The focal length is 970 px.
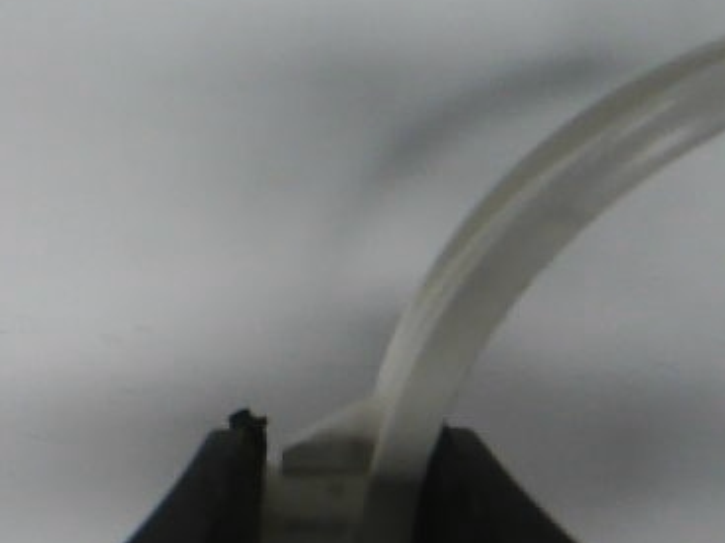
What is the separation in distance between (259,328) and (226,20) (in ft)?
0.204

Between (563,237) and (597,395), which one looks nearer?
(563,237)

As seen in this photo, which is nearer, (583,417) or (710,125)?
(710,125)

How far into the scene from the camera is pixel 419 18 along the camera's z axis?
193mm

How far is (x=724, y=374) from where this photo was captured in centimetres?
20.4

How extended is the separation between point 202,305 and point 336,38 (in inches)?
2.37

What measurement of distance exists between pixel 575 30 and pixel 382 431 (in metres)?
0.110

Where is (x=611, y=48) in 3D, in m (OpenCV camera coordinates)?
(0.049, -0.044, 0.195)

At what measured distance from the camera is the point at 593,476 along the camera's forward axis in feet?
0.674

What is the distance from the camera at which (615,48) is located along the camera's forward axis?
0.195 meters

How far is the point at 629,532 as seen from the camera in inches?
8.15

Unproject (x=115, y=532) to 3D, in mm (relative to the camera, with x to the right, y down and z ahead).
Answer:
(-52, 55, 203)

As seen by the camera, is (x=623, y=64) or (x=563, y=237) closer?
(x=563, y=237)

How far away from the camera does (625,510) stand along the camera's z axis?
20.6 centimetres

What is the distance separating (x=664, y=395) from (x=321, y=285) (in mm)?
75

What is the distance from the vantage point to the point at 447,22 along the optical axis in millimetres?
193

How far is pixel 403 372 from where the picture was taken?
11.6cm

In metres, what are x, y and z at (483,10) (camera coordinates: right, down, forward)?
(0.024, -0.052, 0.193)

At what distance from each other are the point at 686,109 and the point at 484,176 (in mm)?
90

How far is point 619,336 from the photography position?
20.2cm

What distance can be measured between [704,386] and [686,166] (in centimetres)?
4.6
